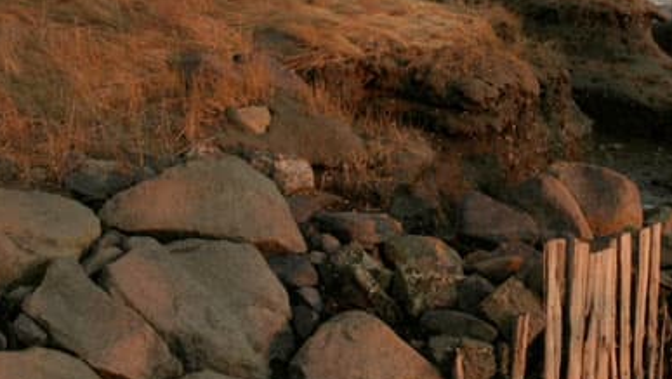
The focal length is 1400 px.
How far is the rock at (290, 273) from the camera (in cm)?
773.0
